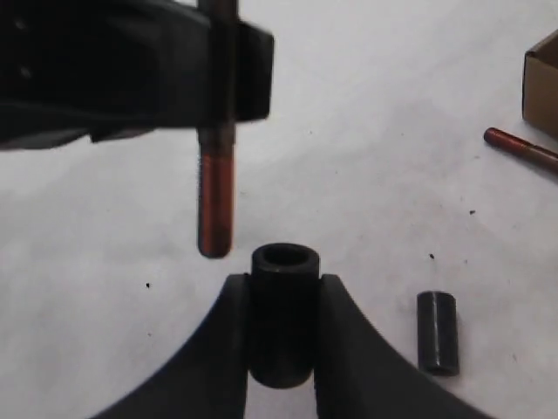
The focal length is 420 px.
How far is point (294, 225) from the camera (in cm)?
27.4
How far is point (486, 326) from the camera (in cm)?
20.1
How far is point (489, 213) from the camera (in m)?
0.23
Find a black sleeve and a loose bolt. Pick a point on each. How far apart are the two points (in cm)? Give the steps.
Black sleeve: at (284, 319), depth ≈ 10.3 cm
Loose bolt: at (522, 148), depth ≈ 24.3 cm
Offset in the image plane ≈ 14.6 cm
Depth offset = 24.3 - 10.3 = 14.0 cm
Straight-line distance = sqrt(offset in the image plane^2 + depth offset^2) = sqrt(14.6^2 + 14.0^2) = 20.2 cm
